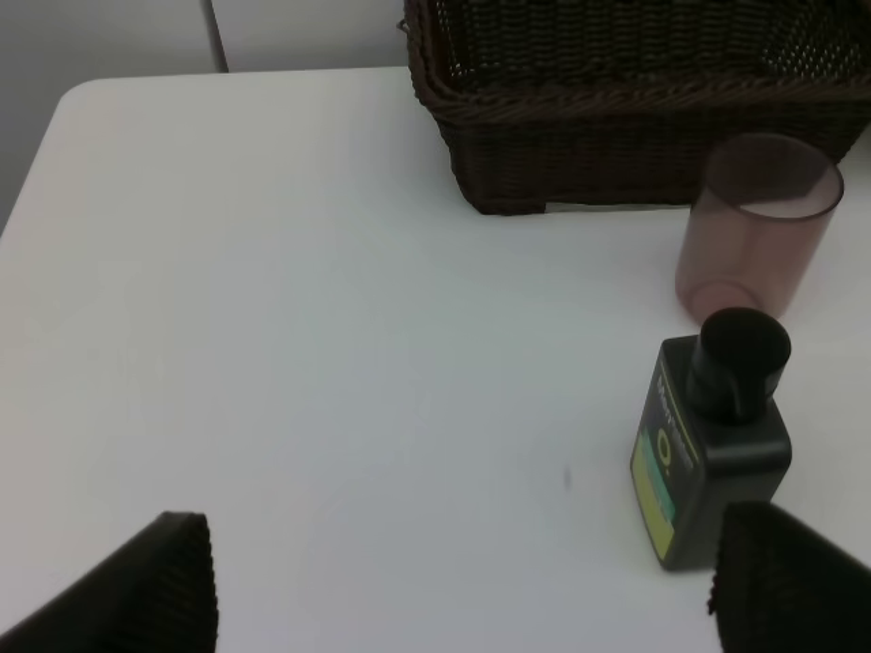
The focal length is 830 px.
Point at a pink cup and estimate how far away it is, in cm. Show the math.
Location: (756, 225)
Edges: (690, 212), (812, 254)
Size in pixels = sqrt((812 - 690)**2 + (254 - 212)**2) = 129 px
Physical size ~ 6.4 cm
Distance = focal length * physical size / size in pixels = 830 * 6.4 / 129 = 41.2 cm
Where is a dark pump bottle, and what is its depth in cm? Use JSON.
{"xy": [712, 455], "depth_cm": 31.3}
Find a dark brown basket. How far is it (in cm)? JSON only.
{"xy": [640, 123], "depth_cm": 47.7}
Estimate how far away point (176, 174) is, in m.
0.582
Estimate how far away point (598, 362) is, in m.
0.467
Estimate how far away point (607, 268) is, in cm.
51.4
